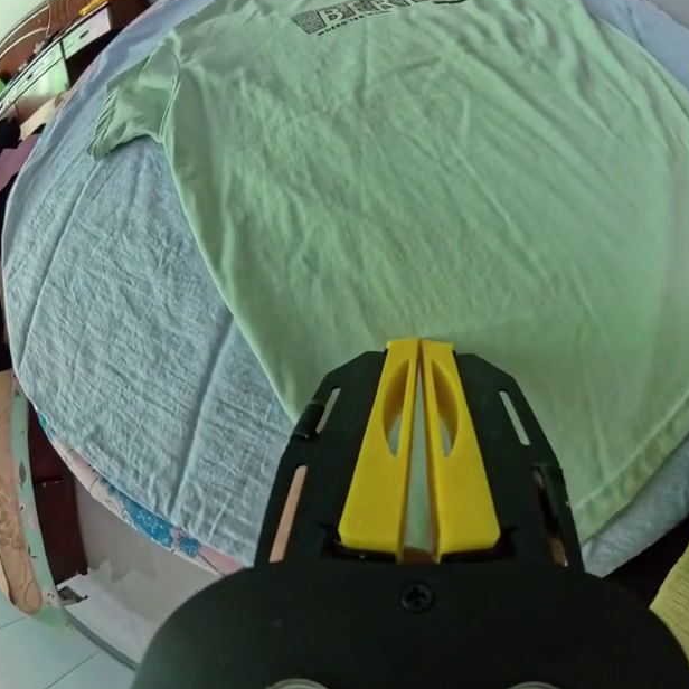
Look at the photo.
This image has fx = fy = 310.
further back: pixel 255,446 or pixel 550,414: pixel 255,446
